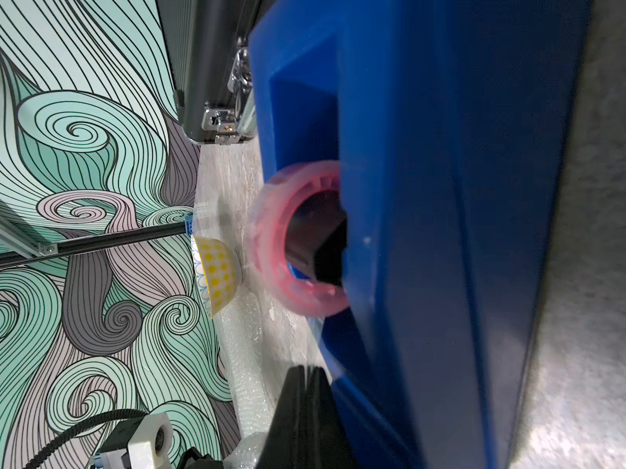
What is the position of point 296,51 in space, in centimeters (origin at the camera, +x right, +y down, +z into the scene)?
(-0.4, -3.9, 6.0)

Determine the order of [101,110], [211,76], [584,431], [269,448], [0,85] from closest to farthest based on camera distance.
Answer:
[269,448] < [584,431] < [211,76] < [0,85] < [101,110]

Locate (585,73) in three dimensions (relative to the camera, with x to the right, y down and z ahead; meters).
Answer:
(0.070, -0.039, 0.070)

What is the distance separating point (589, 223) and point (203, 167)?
51.5 centimetres

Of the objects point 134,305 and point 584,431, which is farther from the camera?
point 134,305

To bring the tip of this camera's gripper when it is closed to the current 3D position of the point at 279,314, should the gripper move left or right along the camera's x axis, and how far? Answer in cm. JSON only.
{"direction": "left", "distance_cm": 3.1}

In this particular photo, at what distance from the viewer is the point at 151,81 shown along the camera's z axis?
39.4 centimetres

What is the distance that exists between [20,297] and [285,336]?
31.66 inches

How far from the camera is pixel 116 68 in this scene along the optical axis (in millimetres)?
359

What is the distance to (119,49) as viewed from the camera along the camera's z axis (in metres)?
0.339

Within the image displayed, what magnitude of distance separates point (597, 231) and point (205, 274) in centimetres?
34.9

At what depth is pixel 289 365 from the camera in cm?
26.9

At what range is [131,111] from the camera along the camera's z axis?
425 mm

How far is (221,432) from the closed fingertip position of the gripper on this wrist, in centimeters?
87.6

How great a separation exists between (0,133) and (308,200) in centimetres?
58.5

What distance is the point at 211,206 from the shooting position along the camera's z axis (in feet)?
1.624

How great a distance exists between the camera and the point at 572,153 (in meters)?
0.075

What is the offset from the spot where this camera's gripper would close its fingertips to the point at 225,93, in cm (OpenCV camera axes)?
(-5.7, -14.1, 8.3)

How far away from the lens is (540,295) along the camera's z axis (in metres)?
0.086

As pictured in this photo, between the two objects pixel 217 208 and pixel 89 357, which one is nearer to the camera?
pixel 217 208

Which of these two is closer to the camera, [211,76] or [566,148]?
[566,148]

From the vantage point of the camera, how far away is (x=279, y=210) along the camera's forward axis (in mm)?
65

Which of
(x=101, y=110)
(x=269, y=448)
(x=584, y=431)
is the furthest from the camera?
(x=101, y=110)

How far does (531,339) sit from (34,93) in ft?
1.877

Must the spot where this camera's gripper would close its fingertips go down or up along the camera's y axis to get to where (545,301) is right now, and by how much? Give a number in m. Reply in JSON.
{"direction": "up", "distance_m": 0.030}

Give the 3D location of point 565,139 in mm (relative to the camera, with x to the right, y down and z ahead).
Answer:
(65, -23, 70)

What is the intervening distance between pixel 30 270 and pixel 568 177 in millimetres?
1005
